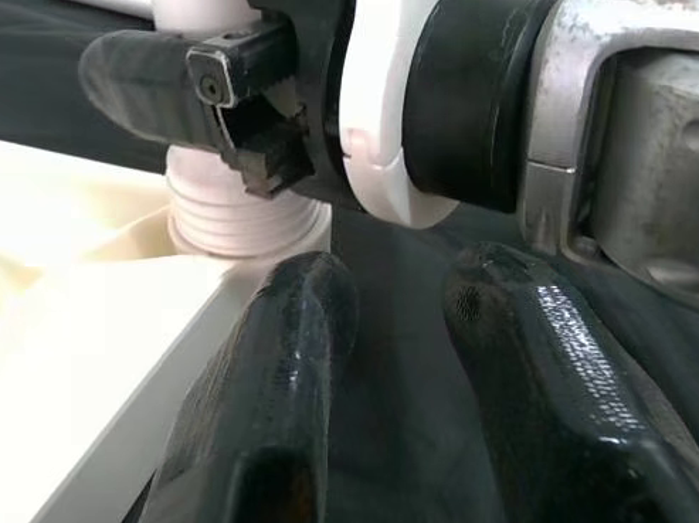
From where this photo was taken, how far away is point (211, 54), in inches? That's 4.3 inches.
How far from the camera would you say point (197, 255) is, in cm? I'd estimate 19.5 centimetres.
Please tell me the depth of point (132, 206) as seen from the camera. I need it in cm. Depth: 23.3 centimetres.
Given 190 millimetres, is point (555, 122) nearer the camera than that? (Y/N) Y.
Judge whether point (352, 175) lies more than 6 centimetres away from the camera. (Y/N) Y.
